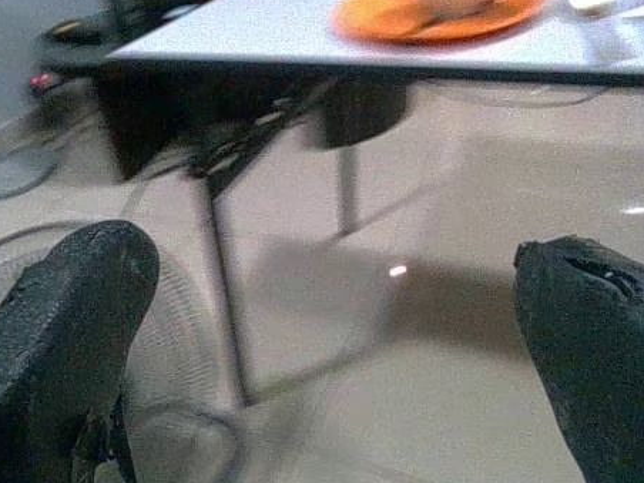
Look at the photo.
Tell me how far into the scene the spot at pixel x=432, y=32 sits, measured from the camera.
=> approximately 57.4 centimeters
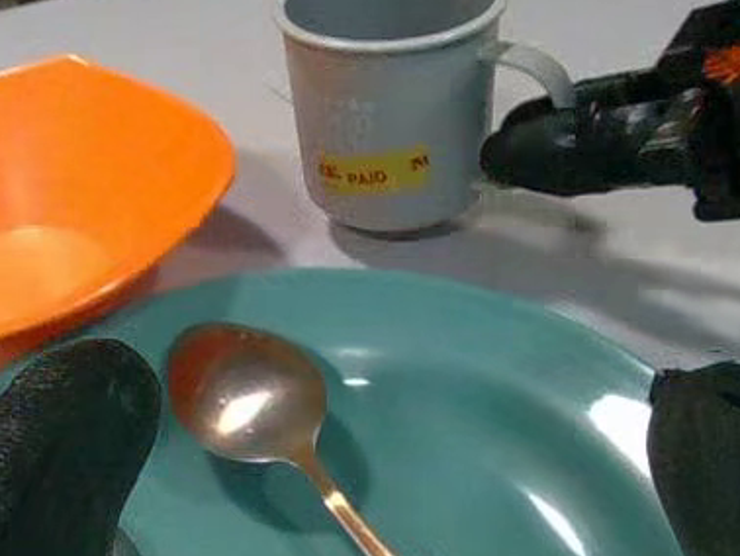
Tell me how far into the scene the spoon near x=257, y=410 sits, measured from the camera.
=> approximately 21.2 centimeters
